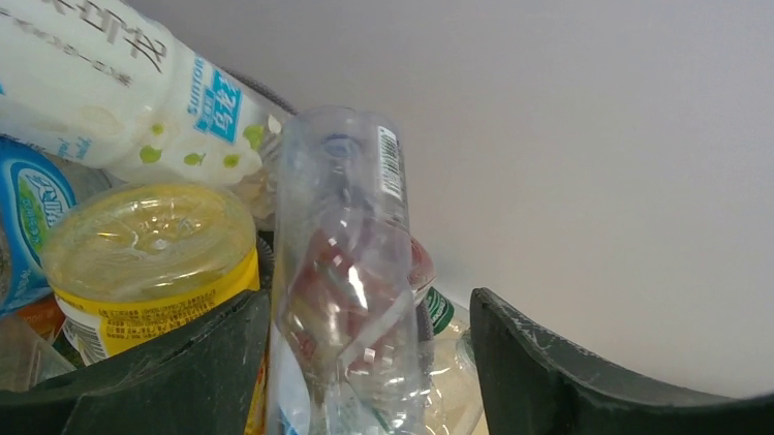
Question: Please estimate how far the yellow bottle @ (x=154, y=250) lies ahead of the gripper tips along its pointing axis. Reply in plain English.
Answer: The along-axis distance from the fingertips to the yellow bottle @ (x=154, y=250) works out to 1.0 cm.

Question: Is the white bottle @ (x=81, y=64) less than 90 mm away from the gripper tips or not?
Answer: No.

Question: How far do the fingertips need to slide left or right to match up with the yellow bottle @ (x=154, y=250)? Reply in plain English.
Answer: The lateral offset of the yellow bottle @ (x=154, y=250) from the gripper fingertips is 7.1 cm left.

